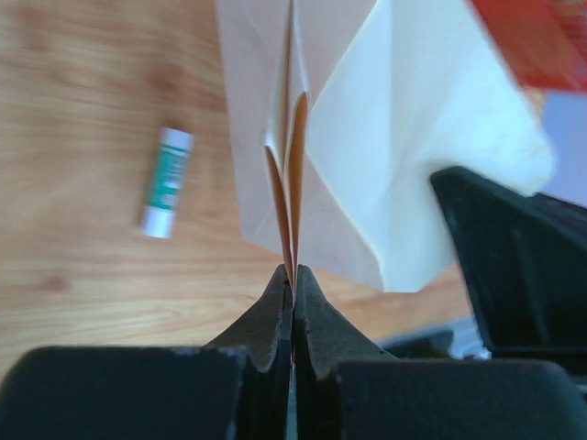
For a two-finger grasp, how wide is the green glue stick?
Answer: 22 millimeters
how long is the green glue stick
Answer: 82 millimeters
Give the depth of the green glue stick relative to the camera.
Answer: 293 millimeters
